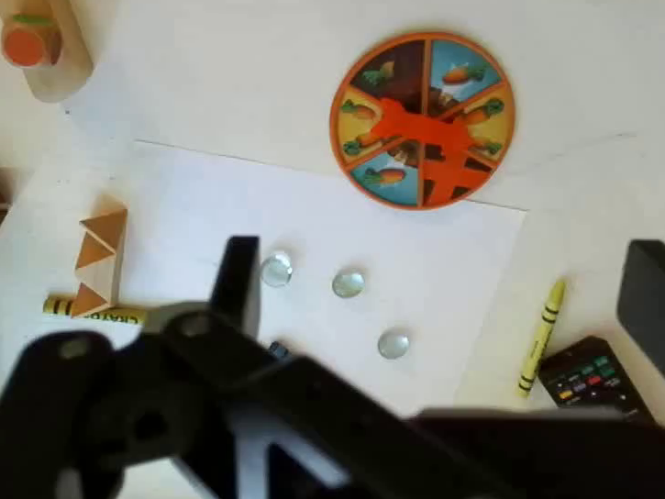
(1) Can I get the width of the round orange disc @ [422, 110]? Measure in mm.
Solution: Approximately 95 mm.
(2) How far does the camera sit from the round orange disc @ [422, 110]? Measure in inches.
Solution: Approximately 14 in.
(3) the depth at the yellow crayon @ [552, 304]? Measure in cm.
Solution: Approximately 39 cm.
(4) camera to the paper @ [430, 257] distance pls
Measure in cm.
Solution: Approximately 38 cm.
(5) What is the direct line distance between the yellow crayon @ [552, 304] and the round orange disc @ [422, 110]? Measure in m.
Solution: Approximately 0.14 m.
